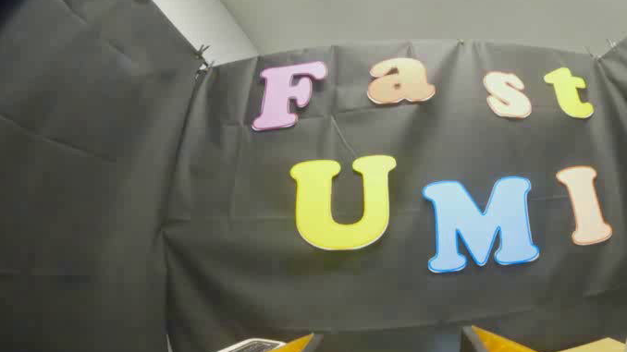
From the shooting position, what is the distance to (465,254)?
31.03 inches

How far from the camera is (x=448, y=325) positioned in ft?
2.340

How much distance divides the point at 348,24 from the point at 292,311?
2.685m

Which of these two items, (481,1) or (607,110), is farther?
(481,1)

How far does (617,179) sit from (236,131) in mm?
1584

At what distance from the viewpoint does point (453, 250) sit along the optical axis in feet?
2.629

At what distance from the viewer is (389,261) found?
0.849 meters

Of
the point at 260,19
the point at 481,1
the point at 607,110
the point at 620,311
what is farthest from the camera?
the point at 260,19

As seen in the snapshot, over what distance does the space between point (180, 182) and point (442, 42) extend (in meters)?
1.367

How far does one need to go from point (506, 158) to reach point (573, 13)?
2.111m

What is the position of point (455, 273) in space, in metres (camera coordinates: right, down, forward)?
(0.420, 0.335, 0.773)

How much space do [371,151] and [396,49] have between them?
662 mm

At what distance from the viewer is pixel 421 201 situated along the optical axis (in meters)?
0.898

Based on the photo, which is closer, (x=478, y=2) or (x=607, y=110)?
(x=607, y=110)

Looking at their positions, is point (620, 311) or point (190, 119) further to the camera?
point (190, 119)

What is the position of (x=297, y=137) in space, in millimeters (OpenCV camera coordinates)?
(-66, -170, 1142)

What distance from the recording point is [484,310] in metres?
0.692

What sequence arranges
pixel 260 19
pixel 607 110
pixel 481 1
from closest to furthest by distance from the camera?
pixel 607 110
pixel 481 1
pixel 260 19

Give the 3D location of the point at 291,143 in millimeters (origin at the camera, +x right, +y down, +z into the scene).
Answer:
(-86, -141, 1132)

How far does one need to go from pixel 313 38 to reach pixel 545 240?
9.180 ft

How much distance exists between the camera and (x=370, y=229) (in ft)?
2.960

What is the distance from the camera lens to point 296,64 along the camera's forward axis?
1.364 m

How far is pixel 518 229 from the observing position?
75.7cm
